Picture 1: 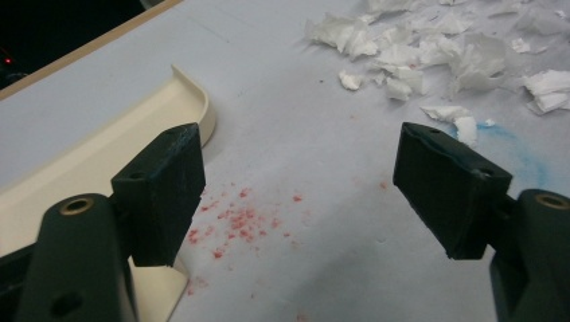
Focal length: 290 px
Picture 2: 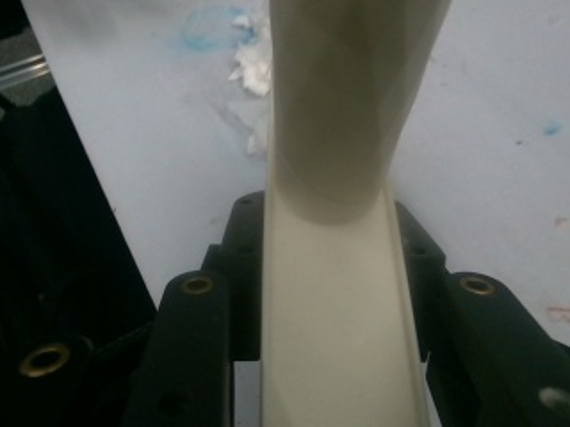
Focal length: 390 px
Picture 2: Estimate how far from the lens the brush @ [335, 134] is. The brush @ [335, 134] lies at roughly 71 millimeters from the camera.
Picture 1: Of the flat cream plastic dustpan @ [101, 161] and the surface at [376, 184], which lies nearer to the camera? Of the surface at [376, 184] and the flat cream plastic dustpan @ [101, 161], the one nearer the lens is the surface at [376, 184].
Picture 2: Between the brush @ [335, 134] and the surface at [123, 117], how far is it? The straight-line distance between the surface at [123, 117] and the brush @ [335, 134] is 183 millimeters.
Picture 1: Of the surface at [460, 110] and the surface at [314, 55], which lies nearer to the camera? Depth-wise, of the surface at [460, 110] and the surface at [314, 55], the nearer is the surface at [460, 110].
